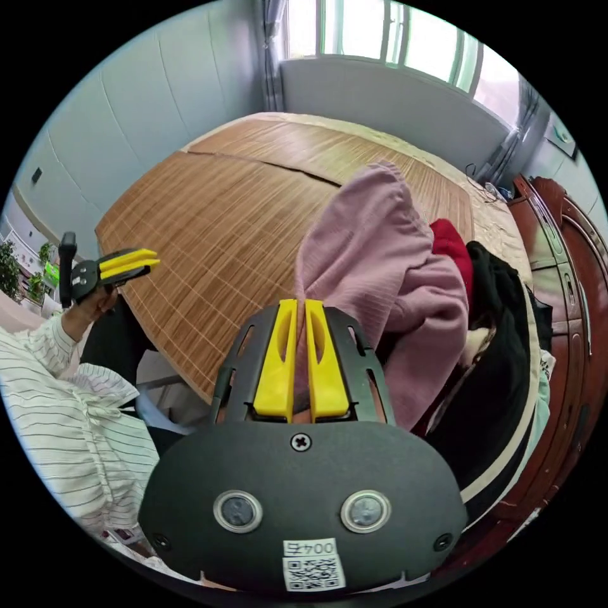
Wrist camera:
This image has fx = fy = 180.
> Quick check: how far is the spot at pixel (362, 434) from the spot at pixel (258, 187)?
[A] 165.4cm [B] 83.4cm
[B]
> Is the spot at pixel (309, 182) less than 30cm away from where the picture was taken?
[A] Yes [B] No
[B]
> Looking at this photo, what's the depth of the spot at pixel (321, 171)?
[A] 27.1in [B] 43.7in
[A]
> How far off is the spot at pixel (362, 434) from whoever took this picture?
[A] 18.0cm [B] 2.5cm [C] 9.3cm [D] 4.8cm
[D]
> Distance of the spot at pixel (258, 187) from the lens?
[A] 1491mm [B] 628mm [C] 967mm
[B]
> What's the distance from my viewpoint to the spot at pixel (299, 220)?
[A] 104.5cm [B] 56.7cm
[B]
